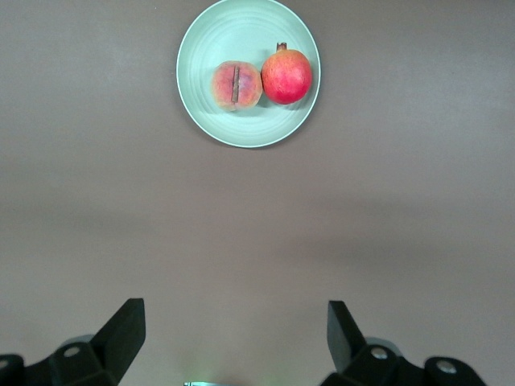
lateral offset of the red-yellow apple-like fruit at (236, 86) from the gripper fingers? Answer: 1.9 cm to the left
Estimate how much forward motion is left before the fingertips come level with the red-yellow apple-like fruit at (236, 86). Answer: roughly 30.8 cm
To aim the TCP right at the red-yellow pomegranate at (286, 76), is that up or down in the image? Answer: up
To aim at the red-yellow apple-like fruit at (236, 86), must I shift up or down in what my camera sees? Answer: up
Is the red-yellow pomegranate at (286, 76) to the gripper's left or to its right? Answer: right
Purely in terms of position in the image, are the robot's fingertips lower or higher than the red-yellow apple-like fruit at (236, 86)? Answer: lower
